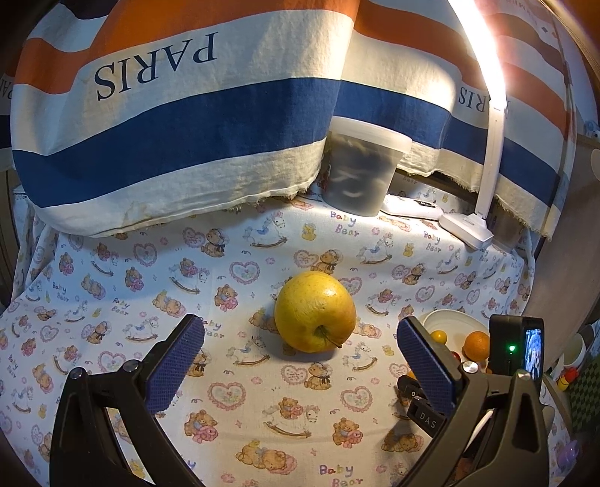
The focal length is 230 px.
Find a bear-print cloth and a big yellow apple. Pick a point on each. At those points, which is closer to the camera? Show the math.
Bear-print cloth: at (257, 411), depth ≈ 17.1 cm
Big yellow apple: at (315, 311), depth ≈ 21.5 cm
Compare the depths: 17.1 < 21.5
Closer to the camera: bear-print cloth
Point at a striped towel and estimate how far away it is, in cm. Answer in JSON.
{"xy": [149, 112], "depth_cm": 14.4}
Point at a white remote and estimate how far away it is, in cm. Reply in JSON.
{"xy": [394, 205], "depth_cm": 29.5}
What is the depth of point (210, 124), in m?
0.163
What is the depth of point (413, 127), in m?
0.254
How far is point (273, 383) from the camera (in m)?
0.204
